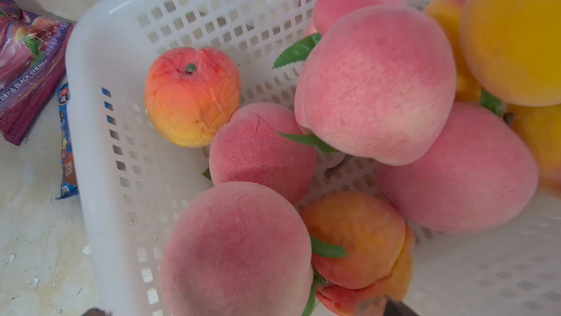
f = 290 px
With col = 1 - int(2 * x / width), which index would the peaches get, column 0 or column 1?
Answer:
column 0
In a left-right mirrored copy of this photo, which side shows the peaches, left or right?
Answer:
left
